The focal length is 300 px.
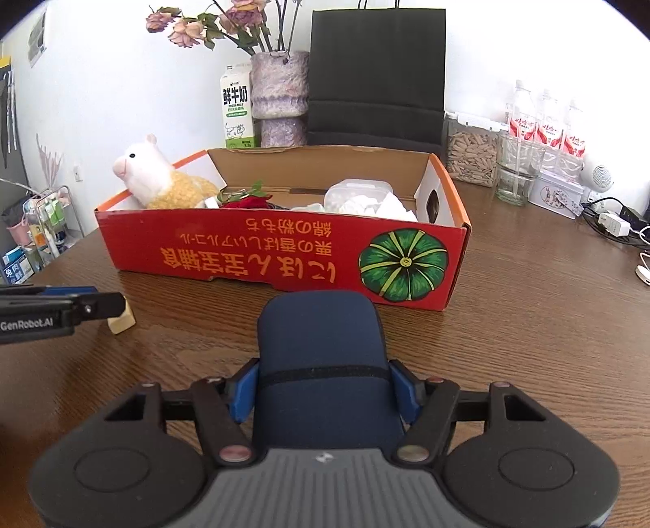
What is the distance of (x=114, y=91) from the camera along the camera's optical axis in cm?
72.5

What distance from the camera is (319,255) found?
8.09 inches

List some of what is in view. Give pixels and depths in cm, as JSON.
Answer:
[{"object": "dark blue pouch", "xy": [321, 337], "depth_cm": 12.5}]

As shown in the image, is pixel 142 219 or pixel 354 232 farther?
pixel 142 219

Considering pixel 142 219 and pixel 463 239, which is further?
pixel 142 219

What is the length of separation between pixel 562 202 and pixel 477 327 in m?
0.402

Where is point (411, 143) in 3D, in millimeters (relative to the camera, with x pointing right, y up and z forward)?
(153, 267, 476)

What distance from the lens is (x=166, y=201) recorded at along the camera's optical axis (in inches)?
10.18

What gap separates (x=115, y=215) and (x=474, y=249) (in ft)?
1.178

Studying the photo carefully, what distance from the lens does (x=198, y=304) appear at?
22.7 cm

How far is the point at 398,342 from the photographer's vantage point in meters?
0.195

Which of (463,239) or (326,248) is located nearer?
(463,239)

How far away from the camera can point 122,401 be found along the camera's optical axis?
0.229ft

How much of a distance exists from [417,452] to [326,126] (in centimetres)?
57.9

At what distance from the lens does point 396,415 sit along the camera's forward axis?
105 mm

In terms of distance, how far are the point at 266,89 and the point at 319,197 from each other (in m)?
0.311

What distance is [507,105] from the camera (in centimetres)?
42.0

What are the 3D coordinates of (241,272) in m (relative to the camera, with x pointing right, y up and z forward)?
(-0.067, 0.016, 0.232)
